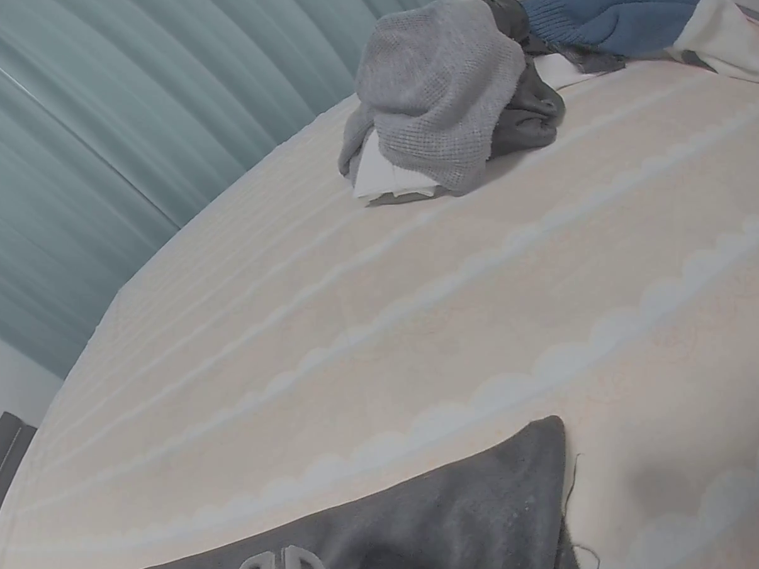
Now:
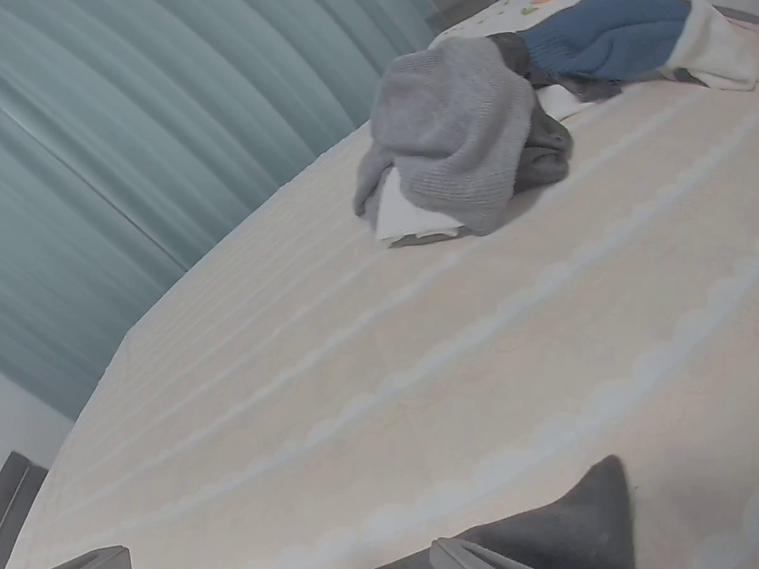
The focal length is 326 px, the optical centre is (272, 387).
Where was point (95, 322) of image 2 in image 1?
[88, 282]
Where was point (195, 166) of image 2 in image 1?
[192, 124]
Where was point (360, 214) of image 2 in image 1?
[345, 173]
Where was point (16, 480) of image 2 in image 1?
[7, 441]
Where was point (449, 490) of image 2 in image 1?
[387, 443]
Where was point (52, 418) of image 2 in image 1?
[43, 377]
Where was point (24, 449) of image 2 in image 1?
[16, 409]
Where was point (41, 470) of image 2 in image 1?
[31, 429]
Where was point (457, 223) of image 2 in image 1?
[433, 182]
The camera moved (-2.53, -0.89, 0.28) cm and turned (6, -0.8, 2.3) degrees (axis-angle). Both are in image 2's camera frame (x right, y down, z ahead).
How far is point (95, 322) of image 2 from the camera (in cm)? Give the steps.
Match in image 1: (88, 282)
Lens distortion: too large to triangulate
Estimated depth ≈ 171.0 cm
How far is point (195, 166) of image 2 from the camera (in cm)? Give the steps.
Match in image 1: (192, 124)
Lens distortion: too large to triangulate
Estimated depth ≈ 117.4 cm
